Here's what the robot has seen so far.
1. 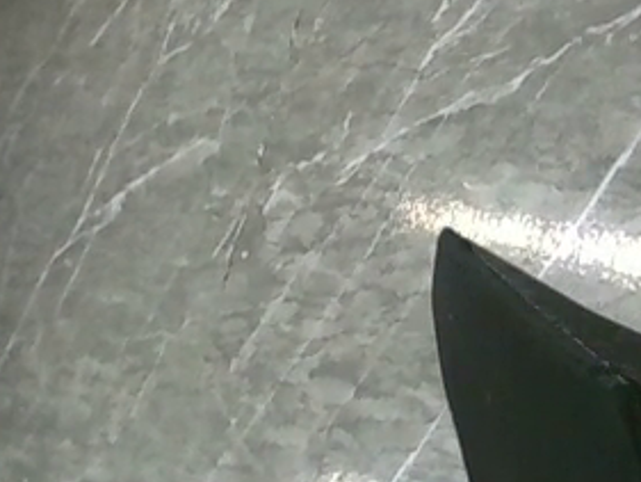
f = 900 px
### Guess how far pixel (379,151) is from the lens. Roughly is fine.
431 mm

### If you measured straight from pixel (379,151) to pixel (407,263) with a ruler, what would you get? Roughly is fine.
57 mm

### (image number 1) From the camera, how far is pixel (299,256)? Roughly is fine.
450 mm

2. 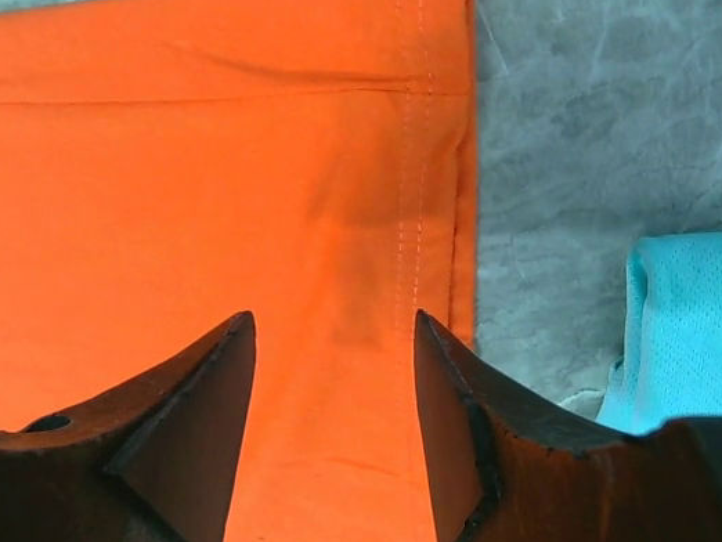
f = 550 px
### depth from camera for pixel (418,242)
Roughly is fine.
176 mm

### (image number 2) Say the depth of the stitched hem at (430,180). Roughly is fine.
162 mm

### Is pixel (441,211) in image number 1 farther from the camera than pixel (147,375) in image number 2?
yes

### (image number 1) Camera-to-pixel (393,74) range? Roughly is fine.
434 mm

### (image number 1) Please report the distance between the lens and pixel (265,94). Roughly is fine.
487 mm

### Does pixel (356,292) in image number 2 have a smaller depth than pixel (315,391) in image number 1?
yes

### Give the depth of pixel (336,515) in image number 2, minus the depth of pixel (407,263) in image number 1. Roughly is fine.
-154 mm

